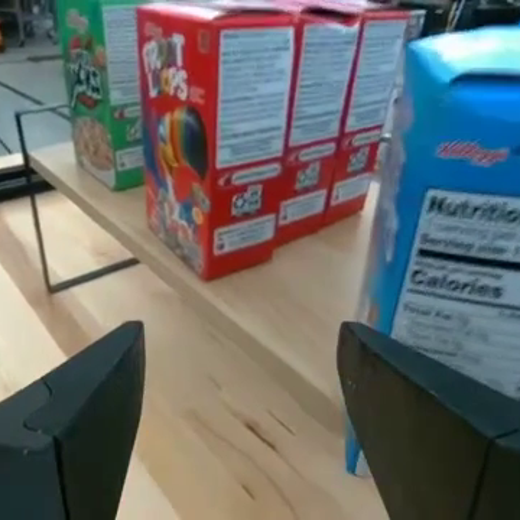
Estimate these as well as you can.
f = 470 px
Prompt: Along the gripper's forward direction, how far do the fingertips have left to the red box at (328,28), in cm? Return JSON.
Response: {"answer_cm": 14.5}

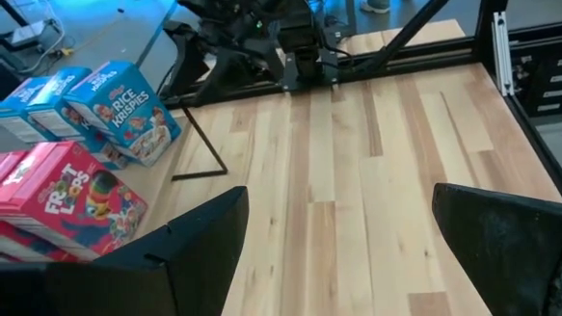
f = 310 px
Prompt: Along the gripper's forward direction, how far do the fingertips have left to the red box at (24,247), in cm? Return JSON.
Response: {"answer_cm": 14.0}

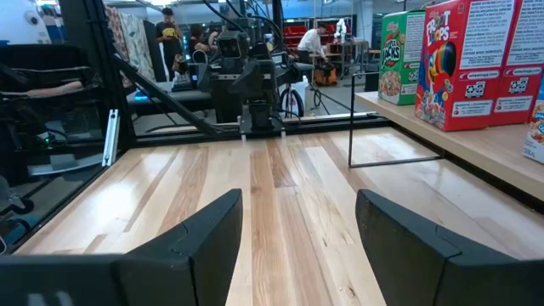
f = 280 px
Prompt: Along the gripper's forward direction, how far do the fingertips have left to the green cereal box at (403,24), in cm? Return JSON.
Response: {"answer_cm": 30.3}

